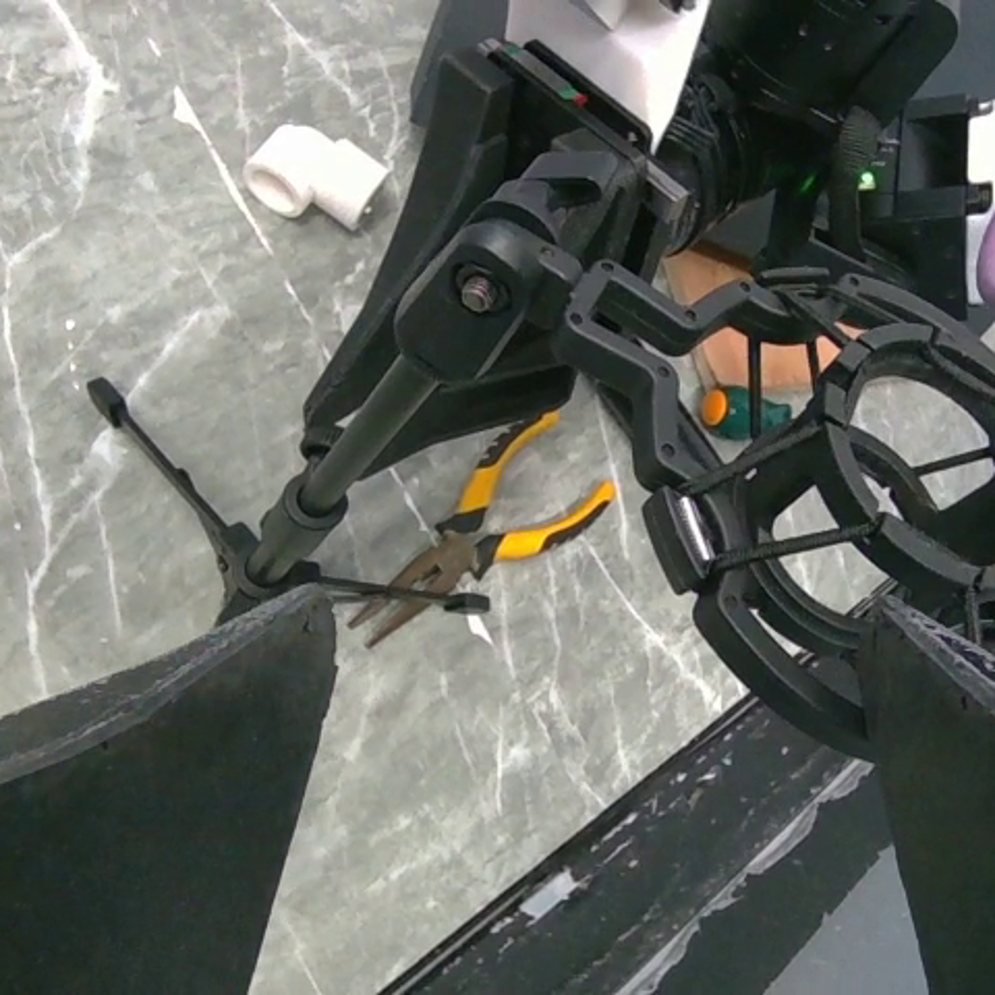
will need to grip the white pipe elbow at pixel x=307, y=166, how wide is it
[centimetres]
4.0 centimetres.
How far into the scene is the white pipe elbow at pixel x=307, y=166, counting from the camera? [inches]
17.7 inches.
